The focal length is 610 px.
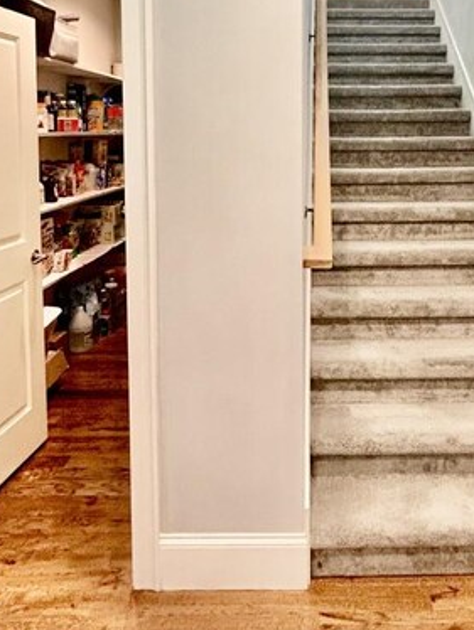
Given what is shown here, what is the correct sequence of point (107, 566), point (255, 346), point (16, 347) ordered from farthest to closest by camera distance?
point (16, 347)
point (107, 566)
point (255, 346)

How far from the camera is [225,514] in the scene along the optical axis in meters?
2.08

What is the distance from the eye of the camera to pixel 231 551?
6.91 ft

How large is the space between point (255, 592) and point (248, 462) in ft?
1.29

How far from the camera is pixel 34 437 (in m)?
2.98

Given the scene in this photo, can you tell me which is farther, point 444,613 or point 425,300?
point 425,300

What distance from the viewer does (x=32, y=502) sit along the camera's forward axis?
267cm

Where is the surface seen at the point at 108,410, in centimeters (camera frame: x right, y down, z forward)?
(-61, 42, 339)

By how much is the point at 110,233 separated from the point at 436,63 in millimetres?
2472

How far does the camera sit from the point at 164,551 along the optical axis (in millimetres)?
2134

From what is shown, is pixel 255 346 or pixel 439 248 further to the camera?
pixel 439 248

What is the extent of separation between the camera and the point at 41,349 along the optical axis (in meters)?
2.91

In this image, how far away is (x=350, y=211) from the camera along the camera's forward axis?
9.97 feet

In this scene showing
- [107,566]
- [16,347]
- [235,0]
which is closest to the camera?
[235,0]

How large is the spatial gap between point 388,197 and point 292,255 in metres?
1.59

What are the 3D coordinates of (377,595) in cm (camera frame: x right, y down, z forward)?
(44, 81, 206)

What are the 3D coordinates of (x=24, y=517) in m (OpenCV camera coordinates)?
(-0.73, 0.67, 2.59)

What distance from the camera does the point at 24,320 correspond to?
2.75m

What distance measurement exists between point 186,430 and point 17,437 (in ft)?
3.61

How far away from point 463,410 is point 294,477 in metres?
0.80

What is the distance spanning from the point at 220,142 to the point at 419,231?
1.64m

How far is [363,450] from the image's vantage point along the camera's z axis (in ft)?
7.52

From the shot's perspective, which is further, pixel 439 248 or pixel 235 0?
pixel 439 248
